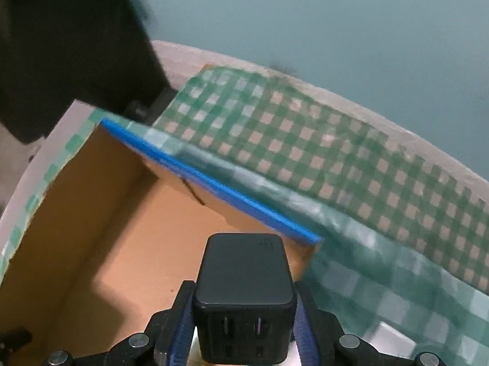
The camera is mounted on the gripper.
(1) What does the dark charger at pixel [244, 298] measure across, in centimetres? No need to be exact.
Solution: Approximately 4 cm.
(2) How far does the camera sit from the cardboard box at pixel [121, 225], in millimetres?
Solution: It's about 313 mm away.
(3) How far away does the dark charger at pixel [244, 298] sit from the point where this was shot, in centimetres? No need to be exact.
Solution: Estimated at 9 cm.
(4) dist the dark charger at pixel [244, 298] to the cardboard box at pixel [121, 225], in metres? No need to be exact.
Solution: Approximately 0.27 m.
